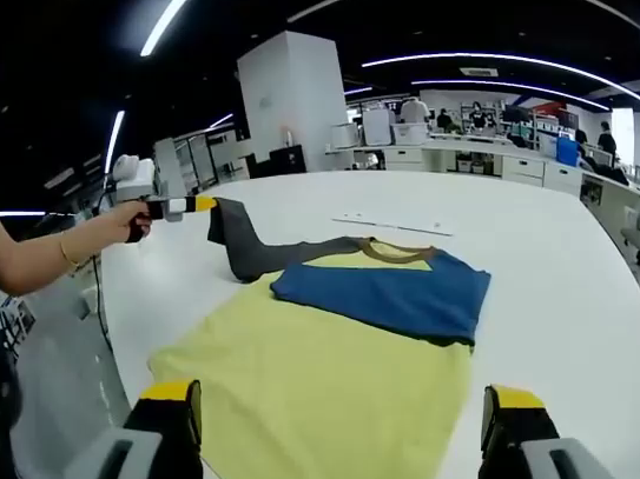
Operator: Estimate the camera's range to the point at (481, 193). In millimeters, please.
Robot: I'd say 663 millimeters.
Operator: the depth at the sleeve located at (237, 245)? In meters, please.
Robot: It's roughly 0.440 meters from the lens.
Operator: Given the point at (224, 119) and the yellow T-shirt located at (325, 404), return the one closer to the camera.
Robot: The yellow T-shirt located at (325, 404), it seems.
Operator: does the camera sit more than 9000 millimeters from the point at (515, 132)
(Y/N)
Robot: N.
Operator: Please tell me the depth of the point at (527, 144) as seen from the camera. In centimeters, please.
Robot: Depth: 356.6 centimeters.
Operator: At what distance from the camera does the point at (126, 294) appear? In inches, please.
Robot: 19.4 inches.
